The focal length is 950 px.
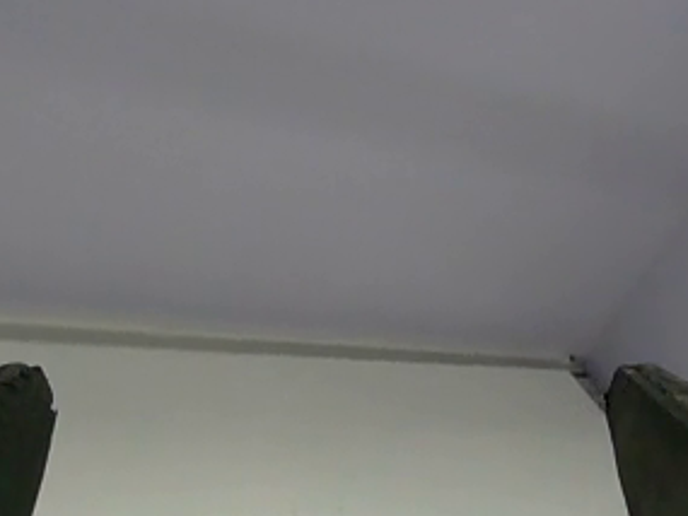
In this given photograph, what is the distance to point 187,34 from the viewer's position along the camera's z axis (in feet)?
2.259

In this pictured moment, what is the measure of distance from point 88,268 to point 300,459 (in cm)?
23.5

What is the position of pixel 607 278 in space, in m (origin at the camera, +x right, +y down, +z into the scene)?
(0.304, 0.024, 1.084)

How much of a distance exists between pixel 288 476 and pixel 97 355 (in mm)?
182

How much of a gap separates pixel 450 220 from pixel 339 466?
0.896 ft

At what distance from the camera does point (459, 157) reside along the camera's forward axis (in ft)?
2.856

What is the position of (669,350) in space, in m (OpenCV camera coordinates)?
(0.373, 0.106, 1.069)

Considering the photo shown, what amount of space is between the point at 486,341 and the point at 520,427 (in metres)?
0.145

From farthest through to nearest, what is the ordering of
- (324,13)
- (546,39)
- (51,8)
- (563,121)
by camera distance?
1. (563,121)
2. (546,39)
3. (324,13)
4. (51,8)

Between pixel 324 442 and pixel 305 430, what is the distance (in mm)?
20

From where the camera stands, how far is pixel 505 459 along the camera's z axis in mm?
893

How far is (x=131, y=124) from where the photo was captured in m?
0.716

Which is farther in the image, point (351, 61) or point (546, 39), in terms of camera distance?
point (546, 39)

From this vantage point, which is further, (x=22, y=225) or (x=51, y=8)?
(x=22, y=225)

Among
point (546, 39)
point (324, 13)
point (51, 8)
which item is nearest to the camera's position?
point (51, 8)

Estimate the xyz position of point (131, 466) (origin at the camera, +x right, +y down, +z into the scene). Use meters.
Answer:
(-0.154, 0.151, 0.683)

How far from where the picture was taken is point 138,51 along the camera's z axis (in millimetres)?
682

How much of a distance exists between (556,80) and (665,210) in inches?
10.73

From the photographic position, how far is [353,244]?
888mm

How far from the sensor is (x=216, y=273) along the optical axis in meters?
0.845

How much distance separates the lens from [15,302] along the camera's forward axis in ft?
2.548

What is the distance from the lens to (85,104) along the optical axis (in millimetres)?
691

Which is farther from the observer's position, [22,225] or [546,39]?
[546,39]
